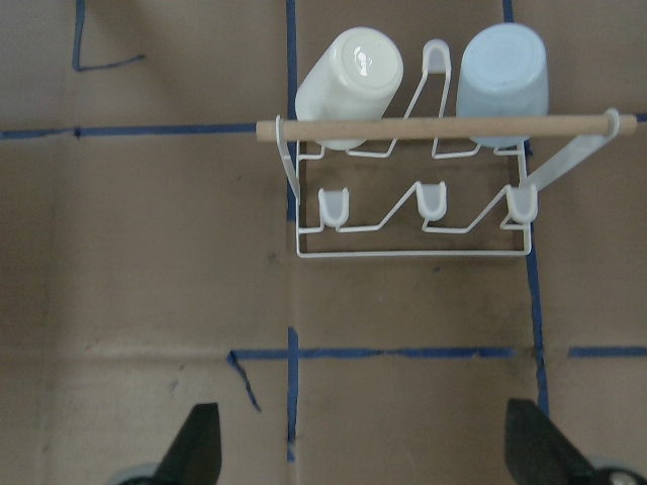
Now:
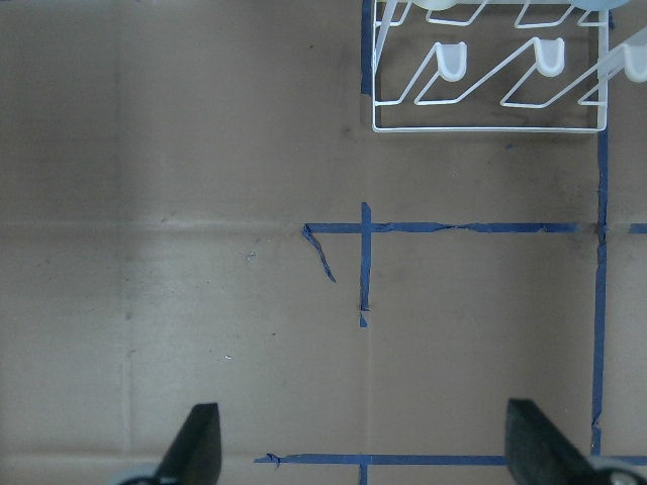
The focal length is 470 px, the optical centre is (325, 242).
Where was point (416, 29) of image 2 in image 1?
[337, 161]
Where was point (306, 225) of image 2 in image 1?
[232, 352]
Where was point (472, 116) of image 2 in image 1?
[397, 241]
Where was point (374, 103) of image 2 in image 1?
[298, 231]
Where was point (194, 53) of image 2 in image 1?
[128, 183]
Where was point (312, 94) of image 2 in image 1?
[240, 221]
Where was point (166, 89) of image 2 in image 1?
[99, 218]
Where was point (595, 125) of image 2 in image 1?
[522, 248]
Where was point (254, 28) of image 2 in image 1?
[186, 160]
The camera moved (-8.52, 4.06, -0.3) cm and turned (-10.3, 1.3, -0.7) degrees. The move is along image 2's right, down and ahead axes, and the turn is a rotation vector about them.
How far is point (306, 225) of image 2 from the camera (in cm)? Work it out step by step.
Match in image 1: (232, 352)
Lens distortion: small
Corrected for the turn = (232, 352) rotated by (10.3, -1.3, 0.7) degrees = (223, 265)
Parallax in x = 223 − 306 = -83 px
Pixels from centre = 223 − 325 = -102 px
Depth = (focal length × move right − pixels from centre × move ahead) / parallax = (470 × (-8.52) − (-102) × (-0.3)) / (-83) = (-4004.4 − 30.6) / (-83) = -4035 / (-83) = 48.6 cm
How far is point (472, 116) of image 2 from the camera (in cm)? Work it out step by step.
Match in image 1: (397, 241)
Lens distortion: small
Corrected for the turn = (397, 241) rotated by (10.3, -1.3, 0.7) degrees = (388, 157)
Parallax in x = 388 − 472 = -84 px
Pixels from centre = 388 − 325 = 63 px
Depth = (focal length × move right − pixels from centre × move ahead) / parallax = (470 × (-8.52) − 63 × (-0.3)) / (-84) = (-4004.4 − (-18.9)) / (-84) = -3985.5 / (-84) = 47.4 cm
